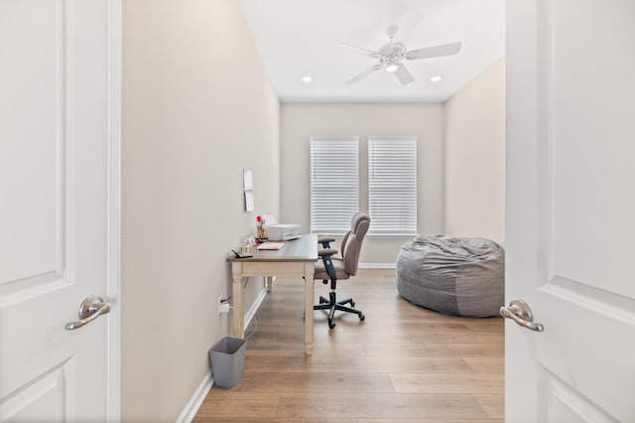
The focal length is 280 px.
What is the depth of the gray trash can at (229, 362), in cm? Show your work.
Opposite edges: (227, 336), (227, 388)
Actual span ≈ 32.9 cm
Span in pixels = 388 - 336 = 52 px
Depth = focal length · actual span / span in pixels = 280 · 32.9 / 52 = 177.2 cm
